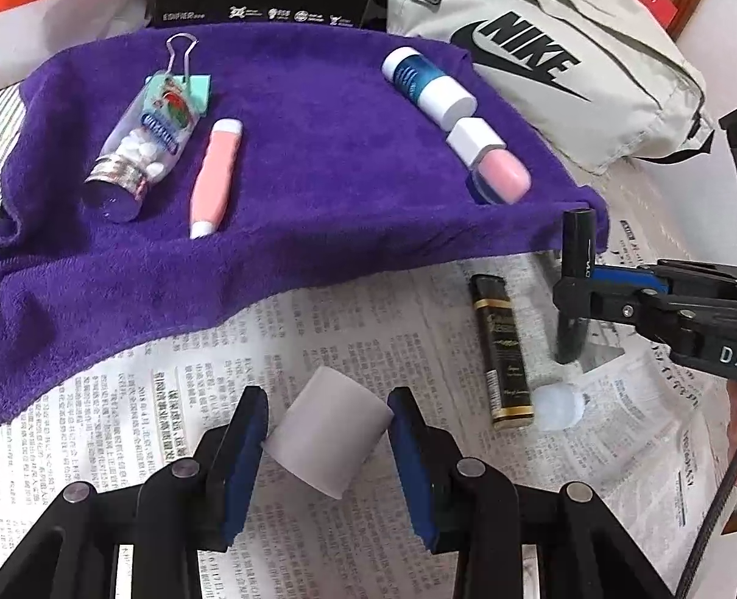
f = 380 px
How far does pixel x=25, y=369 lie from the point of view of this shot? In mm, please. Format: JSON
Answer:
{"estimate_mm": 94}
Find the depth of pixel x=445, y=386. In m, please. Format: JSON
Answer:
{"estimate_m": 0.163}
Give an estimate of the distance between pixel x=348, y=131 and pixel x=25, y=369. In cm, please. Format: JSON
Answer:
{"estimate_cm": 21.8}
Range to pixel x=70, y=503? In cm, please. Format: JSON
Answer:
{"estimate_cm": 5.2}
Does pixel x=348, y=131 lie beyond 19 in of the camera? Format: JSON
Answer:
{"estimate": false}
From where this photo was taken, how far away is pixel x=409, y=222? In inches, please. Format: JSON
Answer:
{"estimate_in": 6.0}
